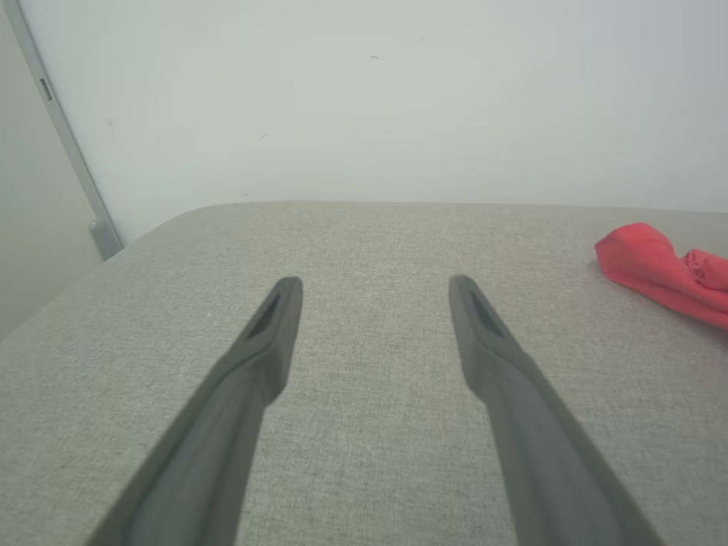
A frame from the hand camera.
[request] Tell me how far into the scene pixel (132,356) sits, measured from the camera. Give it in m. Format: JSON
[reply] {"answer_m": 0.281}
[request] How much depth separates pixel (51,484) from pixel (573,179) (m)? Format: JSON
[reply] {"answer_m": 0.393}
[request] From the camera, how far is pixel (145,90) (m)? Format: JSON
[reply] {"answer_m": 0.665}
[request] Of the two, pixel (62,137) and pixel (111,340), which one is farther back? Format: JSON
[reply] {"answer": "pixel (62,137)"}
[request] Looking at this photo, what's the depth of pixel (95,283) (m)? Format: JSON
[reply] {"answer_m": 0.387}
